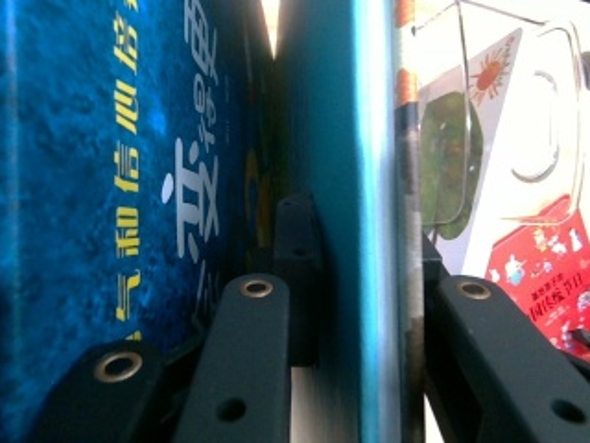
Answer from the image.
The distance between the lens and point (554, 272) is 447 mm.
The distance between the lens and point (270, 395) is 52 mm.
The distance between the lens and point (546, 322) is 442 mm.
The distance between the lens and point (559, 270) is 451 mm.
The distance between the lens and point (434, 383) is 72 mm.
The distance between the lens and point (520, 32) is 265 mm.
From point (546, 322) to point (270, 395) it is 491 mm.
